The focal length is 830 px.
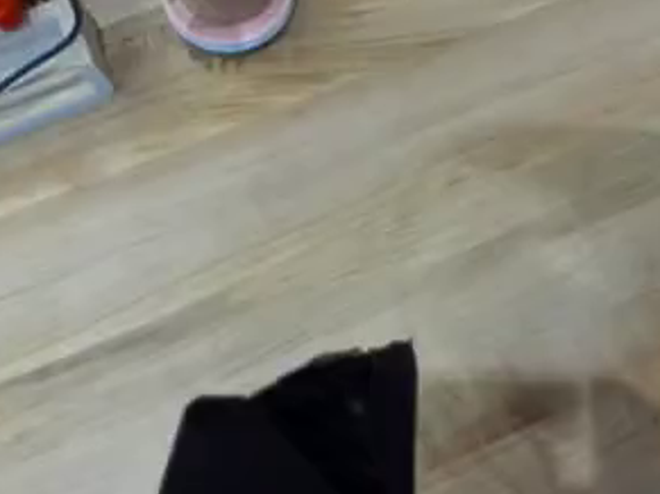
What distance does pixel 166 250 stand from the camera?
490 mm

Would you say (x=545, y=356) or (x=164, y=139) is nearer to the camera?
(x=545, y=356)

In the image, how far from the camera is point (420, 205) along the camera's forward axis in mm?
482

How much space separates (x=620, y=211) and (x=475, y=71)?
122mm

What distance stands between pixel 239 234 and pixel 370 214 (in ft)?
0.253

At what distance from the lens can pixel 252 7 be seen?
0.494 m

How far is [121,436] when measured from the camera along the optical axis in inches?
18.25

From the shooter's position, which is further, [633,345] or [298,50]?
[298,50]

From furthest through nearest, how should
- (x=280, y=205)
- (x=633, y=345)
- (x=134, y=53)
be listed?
(x=134, y=53)
(x=280, y=205)
(x=633, y=345)

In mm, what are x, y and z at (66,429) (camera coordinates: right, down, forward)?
(-144, 101, 468)

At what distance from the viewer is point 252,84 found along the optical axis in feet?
1.679

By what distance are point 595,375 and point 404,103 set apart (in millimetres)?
195

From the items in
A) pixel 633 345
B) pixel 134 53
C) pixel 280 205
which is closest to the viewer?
pixel 633 345

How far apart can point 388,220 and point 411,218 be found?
0.013 metres

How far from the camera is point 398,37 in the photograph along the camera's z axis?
511 mm

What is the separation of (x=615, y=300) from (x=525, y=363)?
0.211 ft

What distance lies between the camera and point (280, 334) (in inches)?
18.52

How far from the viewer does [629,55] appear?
49.5 centimetres

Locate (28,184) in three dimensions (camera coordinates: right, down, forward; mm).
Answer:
(-175, -36, 508)

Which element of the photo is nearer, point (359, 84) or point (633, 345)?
point (633, 345)

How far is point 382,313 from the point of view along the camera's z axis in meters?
0.468

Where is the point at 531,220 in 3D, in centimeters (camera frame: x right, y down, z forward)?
(11.8, -1.5, 47.3)

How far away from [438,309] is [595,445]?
0.115 m
